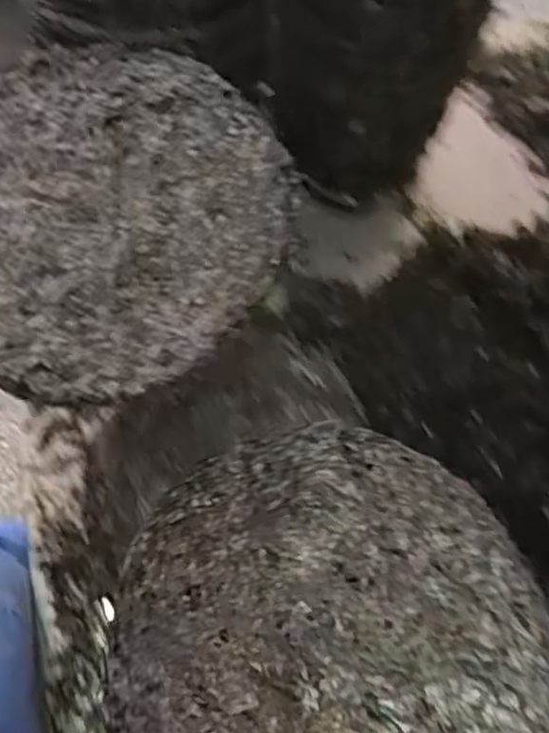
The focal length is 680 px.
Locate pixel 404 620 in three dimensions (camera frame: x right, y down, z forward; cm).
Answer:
(5.7, 11.3, 32.7)

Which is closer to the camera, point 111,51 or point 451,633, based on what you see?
point 451,633

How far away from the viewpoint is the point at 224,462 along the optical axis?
1.218 ft

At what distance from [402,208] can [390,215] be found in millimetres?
15

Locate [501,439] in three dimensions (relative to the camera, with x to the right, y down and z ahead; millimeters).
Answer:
(199, 62, 631)

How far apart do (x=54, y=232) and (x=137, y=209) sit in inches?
1.77

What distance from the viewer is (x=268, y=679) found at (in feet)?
1.054

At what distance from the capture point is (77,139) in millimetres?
355

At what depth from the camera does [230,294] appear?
32.8cm

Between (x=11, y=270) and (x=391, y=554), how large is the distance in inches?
9.26

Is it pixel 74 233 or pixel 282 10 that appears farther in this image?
pixel 282 10

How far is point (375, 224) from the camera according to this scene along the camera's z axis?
0.765 metres

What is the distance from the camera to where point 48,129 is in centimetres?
35.7

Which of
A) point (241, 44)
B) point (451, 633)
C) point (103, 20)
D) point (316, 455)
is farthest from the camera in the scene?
point (241, 44)

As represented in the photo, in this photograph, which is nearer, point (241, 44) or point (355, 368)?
point (241, 44)

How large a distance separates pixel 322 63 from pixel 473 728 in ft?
1.702

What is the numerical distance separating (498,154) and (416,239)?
0.167 metres

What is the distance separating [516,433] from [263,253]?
1.264ft

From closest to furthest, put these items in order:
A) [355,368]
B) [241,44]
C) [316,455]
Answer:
[316,455]
[241,44]
[355,368]

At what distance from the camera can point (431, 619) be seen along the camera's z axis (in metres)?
0.326

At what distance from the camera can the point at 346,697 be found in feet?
1.034

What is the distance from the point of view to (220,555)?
0.350 metres

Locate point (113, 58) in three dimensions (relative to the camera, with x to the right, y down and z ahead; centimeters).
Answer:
(-9.2, -17.6, 36.6)
